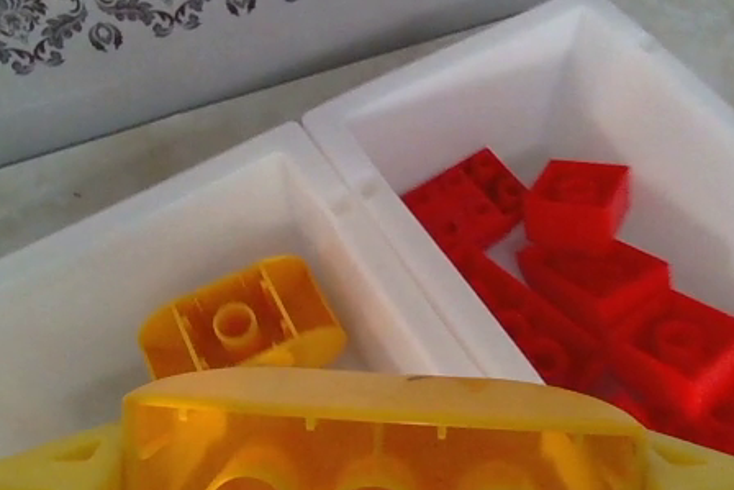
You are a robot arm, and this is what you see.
### Which would a vertical shutter slit moving right-to-left across the frame expose first, the yellow lego @ (266,313) or the red lego @ (579,199)?
the red lego

### Is it false or true that the yellow lego @ (266,313) lies on the side of the red lego @ (579,199) opposite the right?
true

### Which of the red lego @ (579,199) or the yellow lego @ (266,313) would a wiper moving upward from the image's bottom border reach sooner?
the yellow lego

